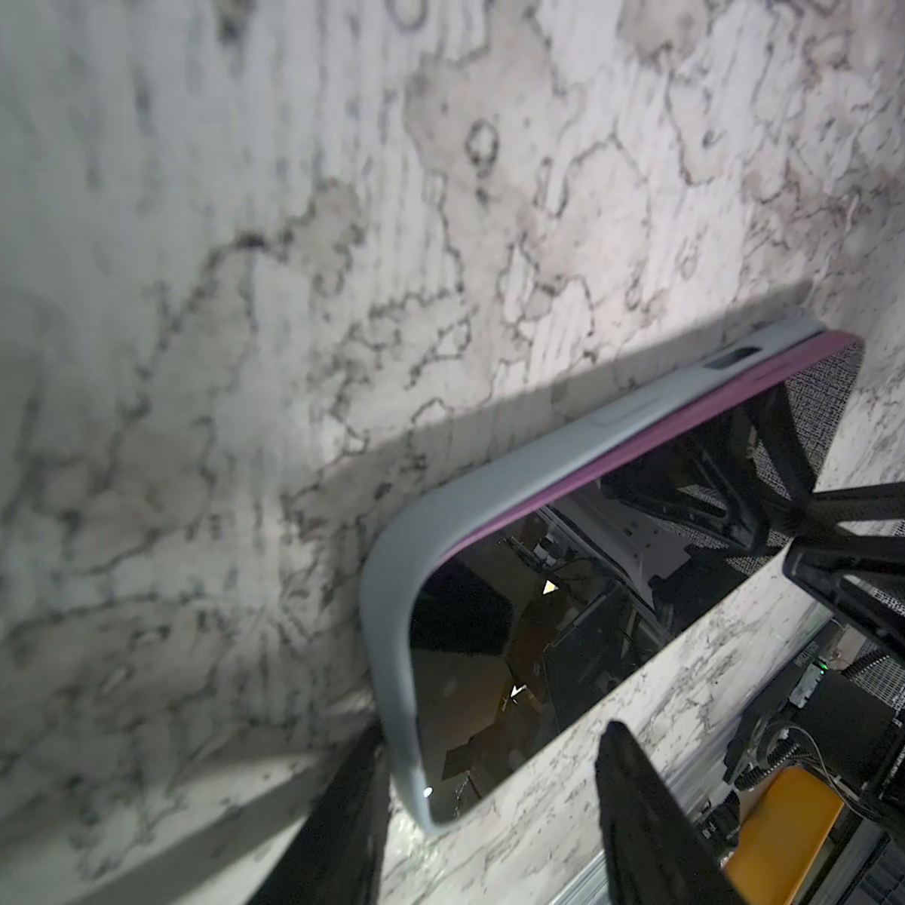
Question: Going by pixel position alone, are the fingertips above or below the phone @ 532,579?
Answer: below

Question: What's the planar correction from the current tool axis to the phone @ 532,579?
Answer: 0.8 centimetres to the right, then 3.3 centimetres up

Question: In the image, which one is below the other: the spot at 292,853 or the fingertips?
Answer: the spot at 292,853

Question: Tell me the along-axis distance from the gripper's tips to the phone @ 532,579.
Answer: 0.7 centimetres

